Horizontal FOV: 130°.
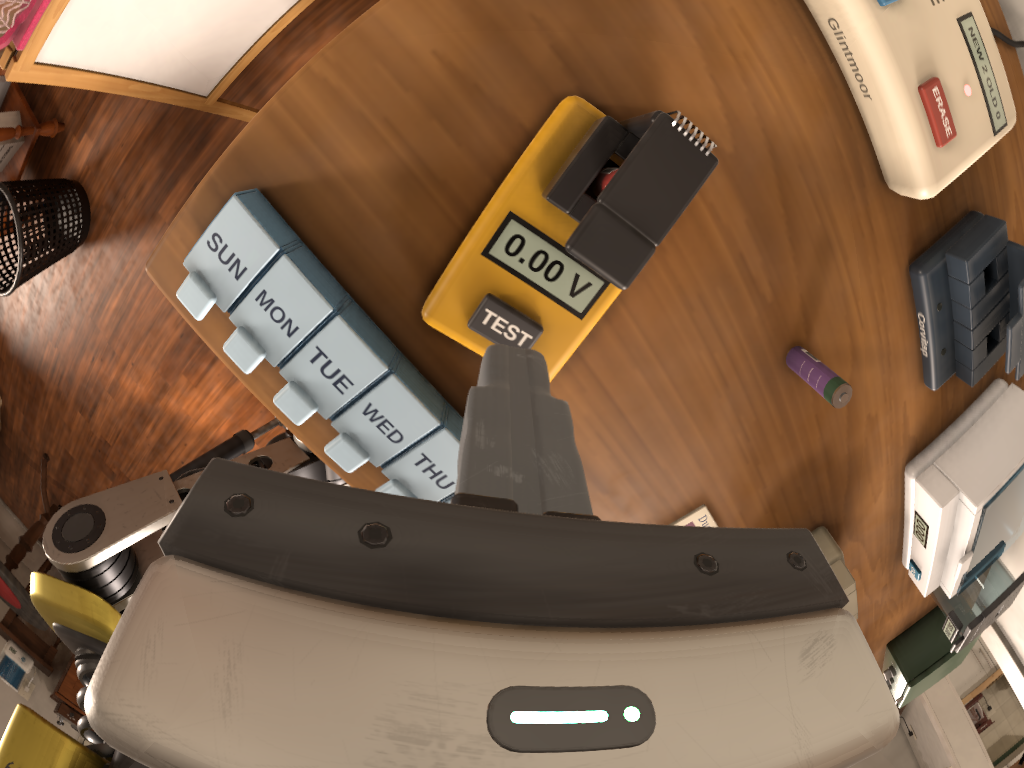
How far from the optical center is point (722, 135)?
17.4 centimetres

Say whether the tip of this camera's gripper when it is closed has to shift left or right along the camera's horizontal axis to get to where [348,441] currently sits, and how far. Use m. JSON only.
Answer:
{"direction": "left", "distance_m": 0.081}

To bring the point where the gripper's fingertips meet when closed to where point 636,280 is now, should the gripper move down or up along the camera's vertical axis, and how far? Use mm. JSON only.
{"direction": "up", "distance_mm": 46}

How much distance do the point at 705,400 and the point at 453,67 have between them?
8.50 inches

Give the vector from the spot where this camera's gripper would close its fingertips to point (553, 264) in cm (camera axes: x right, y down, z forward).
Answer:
(1.8, -4.6, 3.1)

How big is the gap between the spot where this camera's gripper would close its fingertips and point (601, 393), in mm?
98

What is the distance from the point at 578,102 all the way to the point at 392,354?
0.141m

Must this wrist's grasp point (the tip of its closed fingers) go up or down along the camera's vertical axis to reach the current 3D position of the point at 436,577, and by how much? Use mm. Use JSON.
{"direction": "down", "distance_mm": 29}

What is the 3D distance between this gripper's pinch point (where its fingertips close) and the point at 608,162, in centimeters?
9.5

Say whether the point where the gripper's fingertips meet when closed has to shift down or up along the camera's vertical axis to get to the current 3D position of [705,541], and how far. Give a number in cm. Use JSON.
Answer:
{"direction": "down", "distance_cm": 3.0}

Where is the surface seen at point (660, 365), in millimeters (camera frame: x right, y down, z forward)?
(79, -10, 231)

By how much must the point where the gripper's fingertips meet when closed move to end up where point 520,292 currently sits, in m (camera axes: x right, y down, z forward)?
(0.004, -0.035, 0.037)

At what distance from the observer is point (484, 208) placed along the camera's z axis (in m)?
0.191

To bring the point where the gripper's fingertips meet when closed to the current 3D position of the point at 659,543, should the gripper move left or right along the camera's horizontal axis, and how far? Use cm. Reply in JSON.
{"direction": "right", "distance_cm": 2.4}

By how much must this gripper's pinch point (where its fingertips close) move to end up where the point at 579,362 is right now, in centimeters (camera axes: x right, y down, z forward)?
(3.5, -0.7, 7.6)

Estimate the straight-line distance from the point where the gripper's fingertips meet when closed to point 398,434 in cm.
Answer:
8.9

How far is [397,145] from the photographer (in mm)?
175

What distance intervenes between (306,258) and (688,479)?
253mm

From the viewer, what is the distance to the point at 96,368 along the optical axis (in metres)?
1.007

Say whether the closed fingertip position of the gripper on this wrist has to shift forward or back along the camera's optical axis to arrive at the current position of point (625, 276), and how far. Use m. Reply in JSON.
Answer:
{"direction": "back", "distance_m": 0.023}
